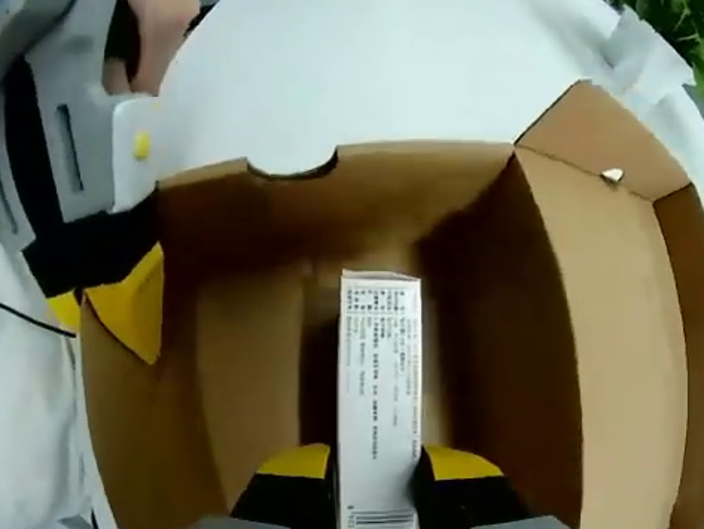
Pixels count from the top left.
measured distance pixel (140, 356) to the open brown cardboard shoe box at (581, 330) (cm) = 16.2
distance from camera to pixel (145, 404) (cm) = 10.1
pixel (224, 75) distance from viewpoint (cm) = 22.8
the small white-labelled carton at (378, 389) distance from lens (cm) = 9.4
pixel (320, 130) depth from viewpoint (cm) = 20.6
straight-line distance pixel (579, 328) to the small white-labelled carton at (378, 389) (cm) = 6.8
pixel (353, 224) camera distance (cm) = 13.5
the open brown cardboard shoe box at (581, 330) distance to camera (cm) = 7.8
